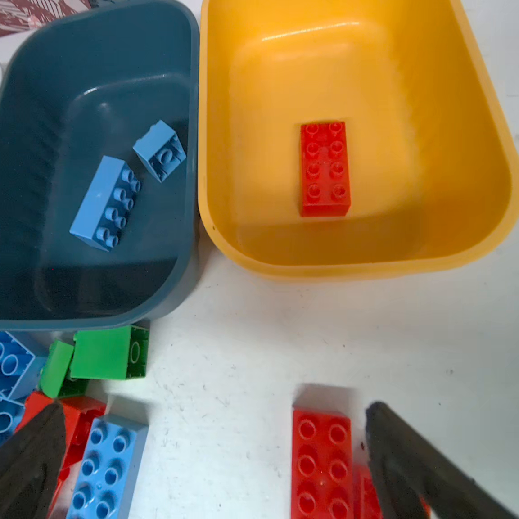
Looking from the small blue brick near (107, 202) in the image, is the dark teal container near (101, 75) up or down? Up.
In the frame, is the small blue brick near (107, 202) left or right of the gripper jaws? Left.
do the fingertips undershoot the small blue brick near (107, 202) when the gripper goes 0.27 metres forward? Nope.
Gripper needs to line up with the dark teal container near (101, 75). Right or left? Left.
